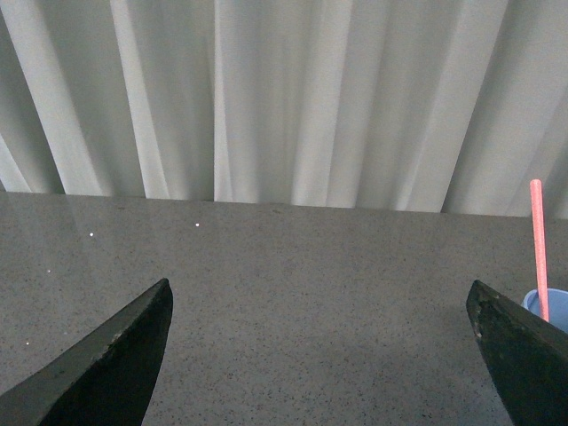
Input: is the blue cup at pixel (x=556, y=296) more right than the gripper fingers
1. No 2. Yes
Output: 2
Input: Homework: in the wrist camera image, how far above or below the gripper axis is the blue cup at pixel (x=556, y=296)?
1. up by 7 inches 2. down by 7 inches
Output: 2
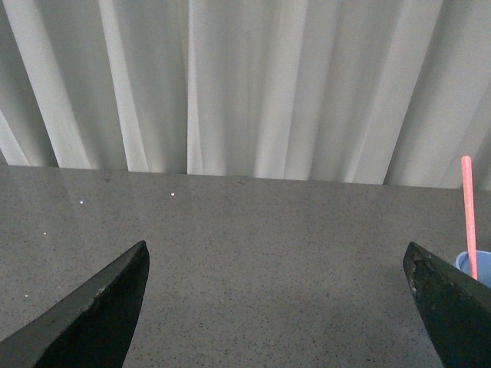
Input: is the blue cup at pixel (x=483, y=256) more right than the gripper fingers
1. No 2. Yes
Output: 2
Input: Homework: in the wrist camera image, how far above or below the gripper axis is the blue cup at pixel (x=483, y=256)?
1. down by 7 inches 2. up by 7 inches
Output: 1
